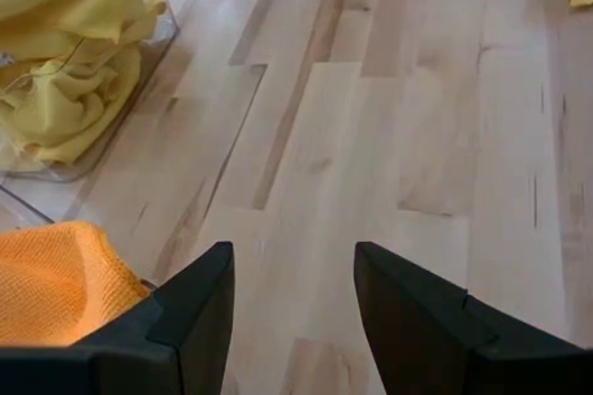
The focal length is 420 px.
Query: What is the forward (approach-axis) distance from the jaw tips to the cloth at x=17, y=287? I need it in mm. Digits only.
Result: 63
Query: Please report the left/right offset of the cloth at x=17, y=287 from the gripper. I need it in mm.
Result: left by 117
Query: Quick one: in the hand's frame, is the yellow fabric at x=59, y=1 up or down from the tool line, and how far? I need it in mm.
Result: up by 81
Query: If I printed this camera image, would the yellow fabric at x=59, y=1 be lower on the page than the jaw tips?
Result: no
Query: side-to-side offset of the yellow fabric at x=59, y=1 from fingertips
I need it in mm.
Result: left by 175
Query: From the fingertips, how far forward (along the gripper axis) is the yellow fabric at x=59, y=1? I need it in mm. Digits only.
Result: 280
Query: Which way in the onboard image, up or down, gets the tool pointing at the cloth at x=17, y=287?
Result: down
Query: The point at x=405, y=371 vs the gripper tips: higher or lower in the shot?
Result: lower
